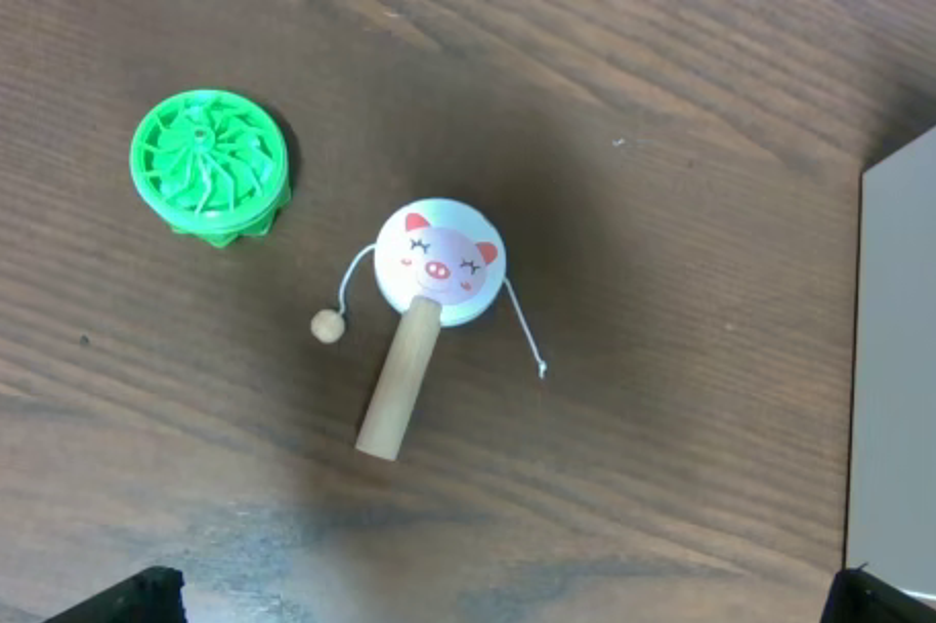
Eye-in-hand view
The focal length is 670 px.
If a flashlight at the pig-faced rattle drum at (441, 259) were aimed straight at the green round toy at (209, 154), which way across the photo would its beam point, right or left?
left
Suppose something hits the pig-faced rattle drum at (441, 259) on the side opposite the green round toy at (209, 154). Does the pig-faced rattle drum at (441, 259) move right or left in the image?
left
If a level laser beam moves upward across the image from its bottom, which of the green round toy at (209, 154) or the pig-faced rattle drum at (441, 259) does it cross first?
the pig-faced rattle drum
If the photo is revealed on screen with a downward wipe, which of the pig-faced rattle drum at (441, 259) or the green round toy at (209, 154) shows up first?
the green round toy
